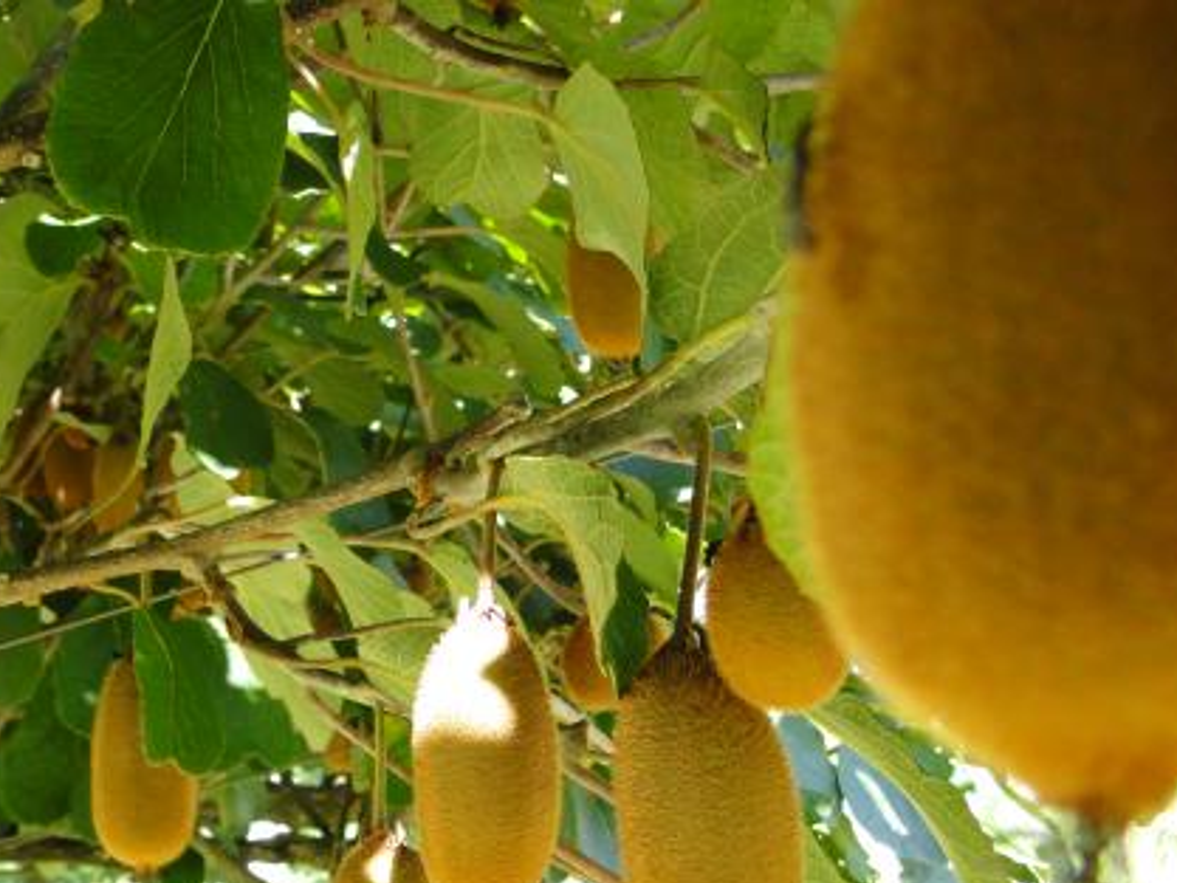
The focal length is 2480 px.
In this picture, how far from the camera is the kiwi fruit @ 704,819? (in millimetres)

498 mm

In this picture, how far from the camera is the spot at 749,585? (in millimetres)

510 mm

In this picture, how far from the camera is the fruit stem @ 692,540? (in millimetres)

539 mm

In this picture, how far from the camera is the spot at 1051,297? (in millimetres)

287 mm

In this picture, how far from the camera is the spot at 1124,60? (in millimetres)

287 mm

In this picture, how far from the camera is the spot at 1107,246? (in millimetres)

284 mm

